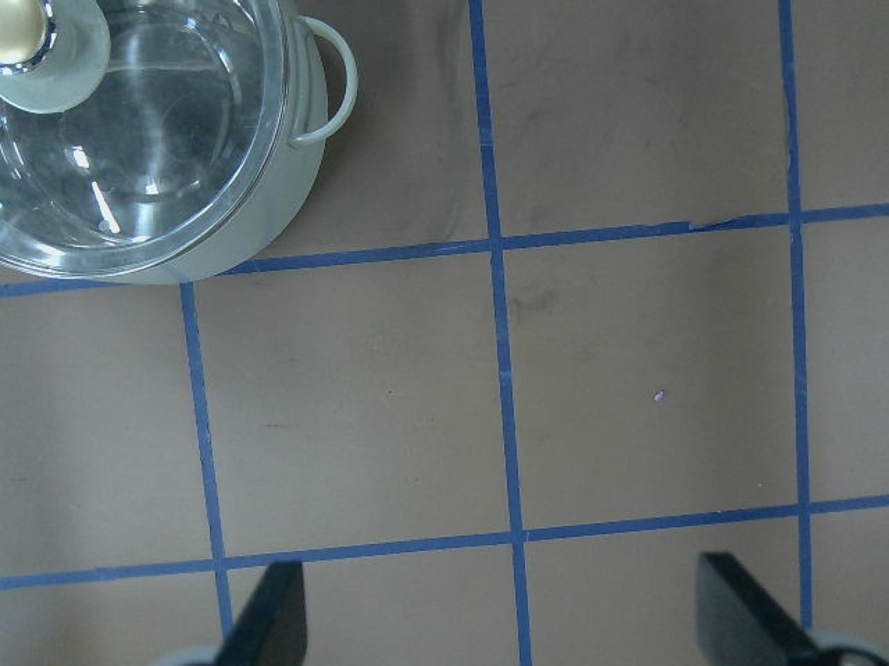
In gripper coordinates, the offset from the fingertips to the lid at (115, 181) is 241 millimetres to the left, 136 millimetres up and 294 millimetres forward.
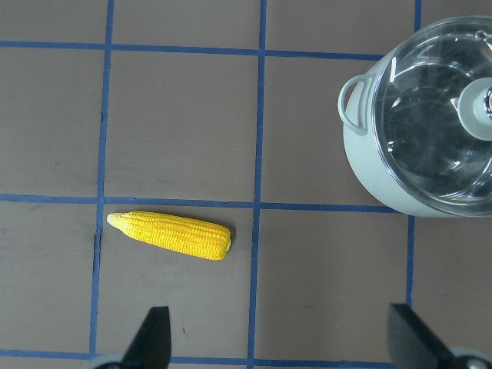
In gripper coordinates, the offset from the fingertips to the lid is 249 millimetres to the right, 112 millimetres up and 354 millimetres forward.
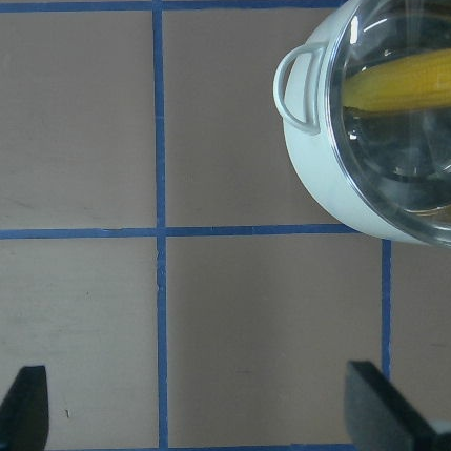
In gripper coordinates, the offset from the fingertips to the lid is 209 millimetres to the right, 129 millimetres up and 279 millimetres forward.
